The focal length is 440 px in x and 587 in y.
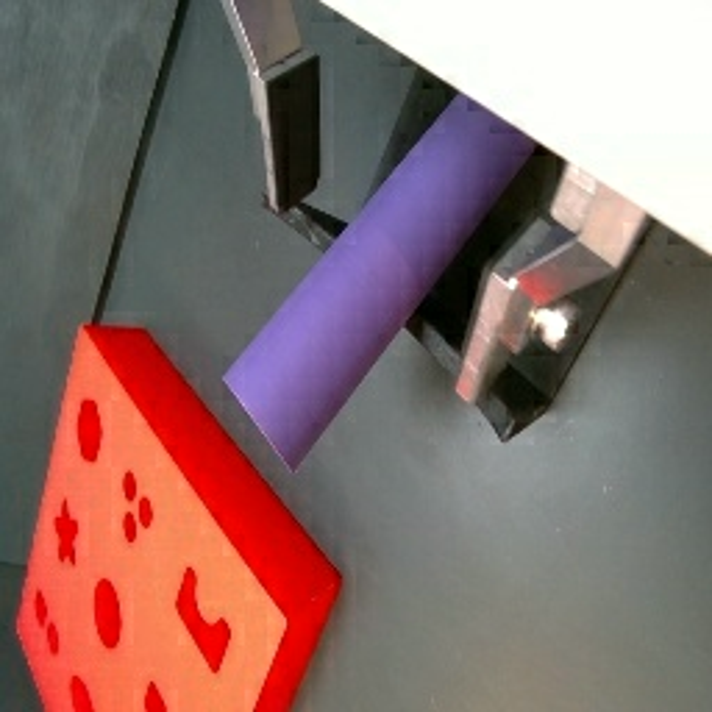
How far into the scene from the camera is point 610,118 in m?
0.061

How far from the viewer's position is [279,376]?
0.128m

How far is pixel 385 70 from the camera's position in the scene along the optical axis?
0.235 metres

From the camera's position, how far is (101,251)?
1.208 feet

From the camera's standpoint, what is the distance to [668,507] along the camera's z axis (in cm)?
16.7

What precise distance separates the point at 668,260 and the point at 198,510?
0.785ft

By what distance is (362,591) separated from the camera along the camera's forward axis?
0.243m

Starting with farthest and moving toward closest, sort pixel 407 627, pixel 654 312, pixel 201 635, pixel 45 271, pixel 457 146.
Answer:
pixel 45 271
pixel 201 635
pixel 407 627
pixel 654 312
pixel 457 146

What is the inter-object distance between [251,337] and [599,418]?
20.3cm

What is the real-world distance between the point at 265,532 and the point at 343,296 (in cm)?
15.1

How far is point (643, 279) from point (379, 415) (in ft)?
0.422

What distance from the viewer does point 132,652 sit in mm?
279

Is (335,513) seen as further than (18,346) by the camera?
No

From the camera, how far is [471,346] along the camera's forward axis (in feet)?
0.432

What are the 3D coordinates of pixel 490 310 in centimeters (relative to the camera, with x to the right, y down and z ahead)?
(3.8, -1.0, 11.7)

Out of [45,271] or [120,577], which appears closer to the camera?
[120,577]

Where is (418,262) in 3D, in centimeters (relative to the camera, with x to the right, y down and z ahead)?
(2.3, -2.4, 14.2)

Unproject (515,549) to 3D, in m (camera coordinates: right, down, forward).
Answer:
(0.077, 0.065, 0.198)

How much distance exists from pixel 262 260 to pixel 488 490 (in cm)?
17.3

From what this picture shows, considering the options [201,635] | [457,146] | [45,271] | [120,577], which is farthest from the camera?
[45,271]

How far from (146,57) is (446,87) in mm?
243

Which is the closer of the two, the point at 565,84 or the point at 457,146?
the point at 565,84

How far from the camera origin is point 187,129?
324 millimetres
